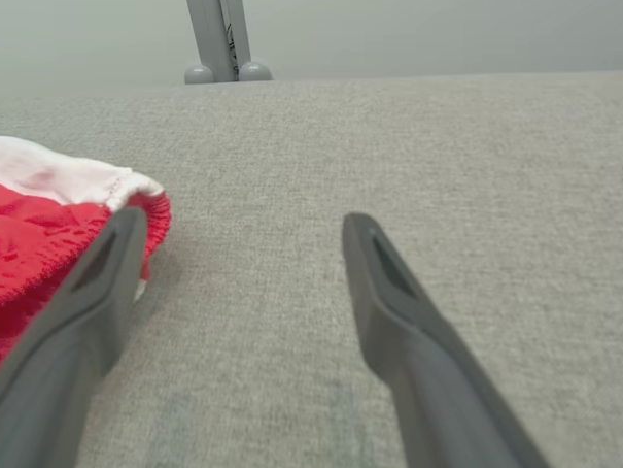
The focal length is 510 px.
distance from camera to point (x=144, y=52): 23 inches
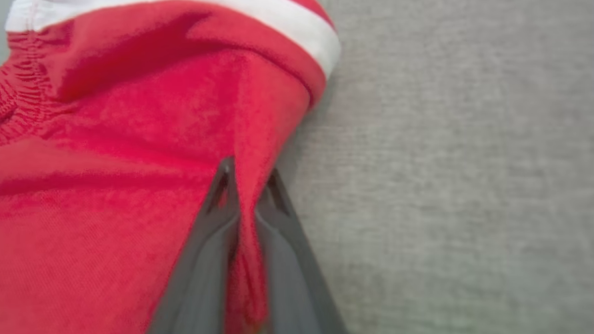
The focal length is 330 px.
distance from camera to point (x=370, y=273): 3 inches
